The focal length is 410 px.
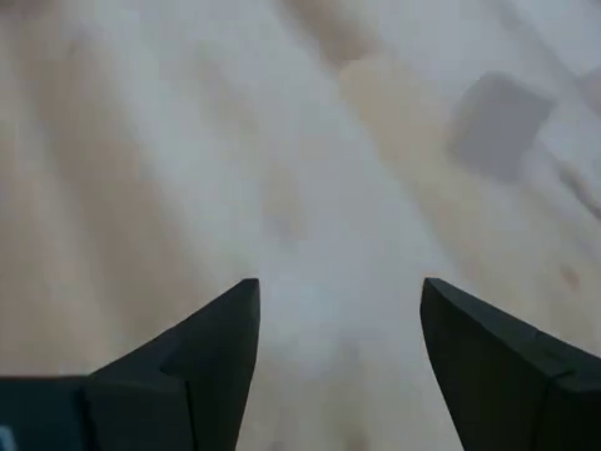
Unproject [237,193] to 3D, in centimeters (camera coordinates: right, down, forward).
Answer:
(-2.5, -1.3, 16.4)

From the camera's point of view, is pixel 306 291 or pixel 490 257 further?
pixel 490 257

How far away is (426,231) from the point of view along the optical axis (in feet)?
0.57

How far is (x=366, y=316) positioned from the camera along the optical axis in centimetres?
15.6

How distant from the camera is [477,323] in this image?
0.255 ft

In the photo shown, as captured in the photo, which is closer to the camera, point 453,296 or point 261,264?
point 453,296

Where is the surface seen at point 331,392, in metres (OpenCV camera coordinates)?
(0.011, 0.059, 0.144)

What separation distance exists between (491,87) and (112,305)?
0.20 meters

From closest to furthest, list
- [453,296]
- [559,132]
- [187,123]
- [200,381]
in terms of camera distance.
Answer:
[200,381] → [453,296] → [187,123] → [559,132]

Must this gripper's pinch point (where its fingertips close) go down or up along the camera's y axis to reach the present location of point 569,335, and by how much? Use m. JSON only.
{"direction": "down", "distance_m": 0.027}

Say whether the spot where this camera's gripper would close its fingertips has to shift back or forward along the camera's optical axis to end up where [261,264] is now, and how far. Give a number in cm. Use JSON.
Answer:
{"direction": "forward", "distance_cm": 4.6}

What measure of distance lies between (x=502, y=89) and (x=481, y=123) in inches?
1.14

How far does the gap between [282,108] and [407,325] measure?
0.11 metres

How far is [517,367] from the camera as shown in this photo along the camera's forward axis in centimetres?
6.6

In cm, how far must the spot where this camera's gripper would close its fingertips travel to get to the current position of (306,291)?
4.7

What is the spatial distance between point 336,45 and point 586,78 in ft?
0.48

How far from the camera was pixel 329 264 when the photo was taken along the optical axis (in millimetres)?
161

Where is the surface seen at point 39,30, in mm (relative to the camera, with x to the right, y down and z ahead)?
(-111, -83, 173)

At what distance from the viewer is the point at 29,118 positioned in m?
0.16

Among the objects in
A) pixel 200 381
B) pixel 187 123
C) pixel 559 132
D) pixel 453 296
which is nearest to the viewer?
pixel 200 381

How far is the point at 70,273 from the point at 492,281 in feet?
0.54

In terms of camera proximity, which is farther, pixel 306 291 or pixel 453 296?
pixel 306 291

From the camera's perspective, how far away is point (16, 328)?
133 millimetres

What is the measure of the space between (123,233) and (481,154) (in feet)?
0.53

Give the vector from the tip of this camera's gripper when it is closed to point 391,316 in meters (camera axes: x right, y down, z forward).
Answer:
(0.023, 0.016, 0.049)

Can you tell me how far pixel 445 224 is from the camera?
6.95 inches

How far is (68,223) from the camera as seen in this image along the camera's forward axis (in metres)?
0.15
